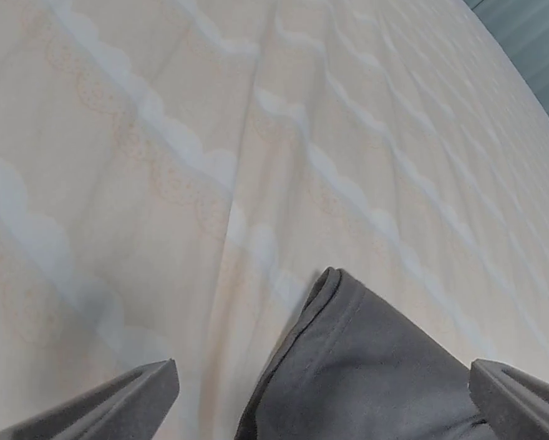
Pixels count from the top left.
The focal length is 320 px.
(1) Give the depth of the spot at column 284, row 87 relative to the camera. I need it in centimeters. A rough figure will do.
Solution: Approximately 20 cm.
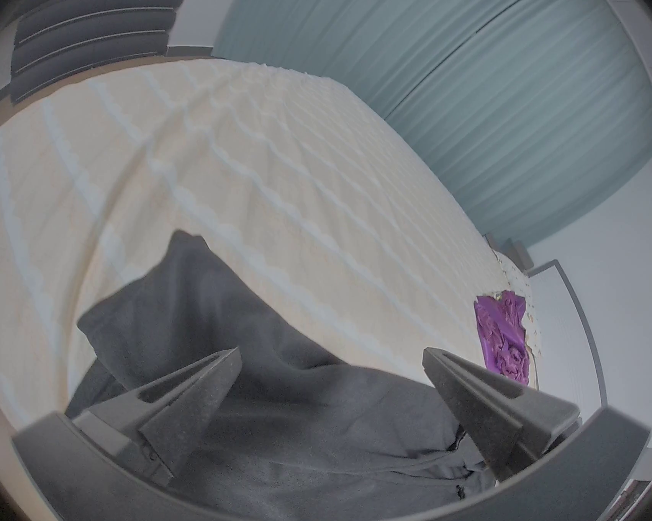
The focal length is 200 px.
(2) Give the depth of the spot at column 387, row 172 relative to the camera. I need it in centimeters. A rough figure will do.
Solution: Approximately 48 cm.
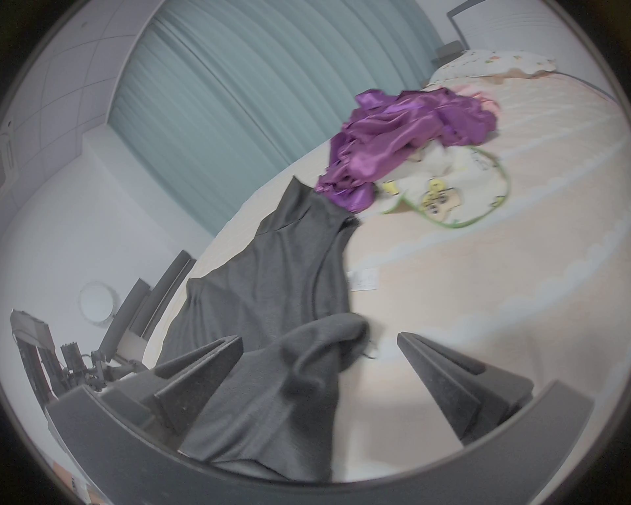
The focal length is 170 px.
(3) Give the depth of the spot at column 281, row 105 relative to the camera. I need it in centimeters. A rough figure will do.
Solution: Approximately 112 cm.
